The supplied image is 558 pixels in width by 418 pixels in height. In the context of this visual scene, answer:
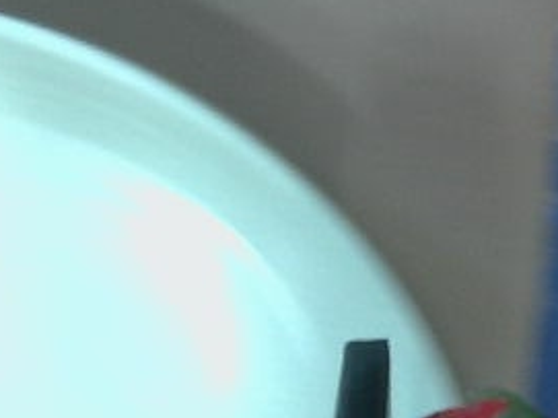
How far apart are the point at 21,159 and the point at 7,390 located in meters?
0.058

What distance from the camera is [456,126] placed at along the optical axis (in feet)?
0.591

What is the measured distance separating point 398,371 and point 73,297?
2.75 inches

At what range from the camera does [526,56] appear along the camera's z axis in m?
0.171

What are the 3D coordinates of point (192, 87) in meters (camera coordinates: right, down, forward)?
(-0.016, -0.023, 0.187)

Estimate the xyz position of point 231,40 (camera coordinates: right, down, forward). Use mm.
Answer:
(-9, -31, 181)

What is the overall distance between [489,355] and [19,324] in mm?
100

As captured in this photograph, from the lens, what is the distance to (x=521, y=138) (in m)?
0.179

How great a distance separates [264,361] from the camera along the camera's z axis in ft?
0.675

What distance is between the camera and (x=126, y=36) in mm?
185

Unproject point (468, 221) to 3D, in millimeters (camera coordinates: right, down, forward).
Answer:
(37, 3, 188)

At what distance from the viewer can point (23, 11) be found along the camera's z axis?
187 mm

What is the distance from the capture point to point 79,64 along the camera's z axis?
17.3 centimetres

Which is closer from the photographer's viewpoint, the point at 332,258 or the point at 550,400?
the point at 332,258

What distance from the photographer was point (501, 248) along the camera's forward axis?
7.46 inches

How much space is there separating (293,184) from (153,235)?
1.51 inches

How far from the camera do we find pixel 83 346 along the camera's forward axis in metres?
0.215

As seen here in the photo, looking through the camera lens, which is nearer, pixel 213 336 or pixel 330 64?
pixel 330 64

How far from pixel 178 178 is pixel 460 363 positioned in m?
0.071

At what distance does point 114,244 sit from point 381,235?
2.12 inches

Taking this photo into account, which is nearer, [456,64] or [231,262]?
[456,64]
